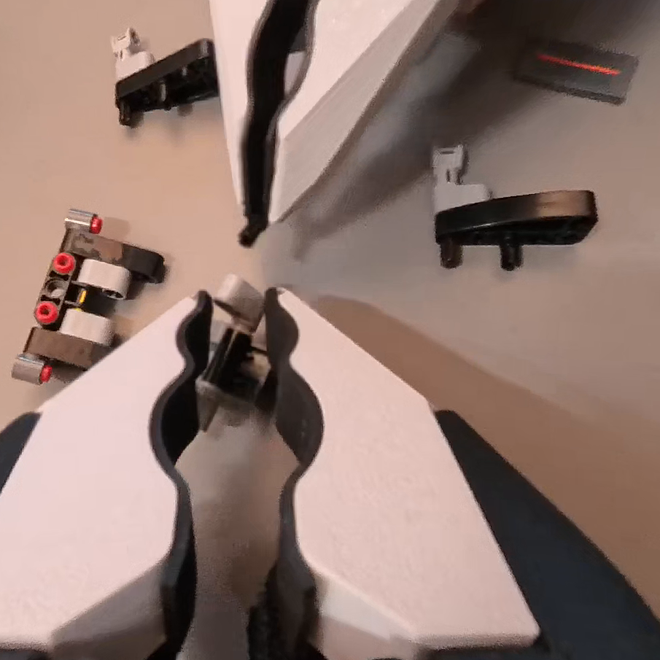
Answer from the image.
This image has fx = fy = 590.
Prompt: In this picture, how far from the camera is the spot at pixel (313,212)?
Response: 18.8 cm

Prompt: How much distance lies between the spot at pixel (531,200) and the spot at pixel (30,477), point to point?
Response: 14.3 cm

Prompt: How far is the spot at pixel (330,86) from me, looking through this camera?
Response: 13.3 cm

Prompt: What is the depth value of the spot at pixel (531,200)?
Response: 17.0 cm

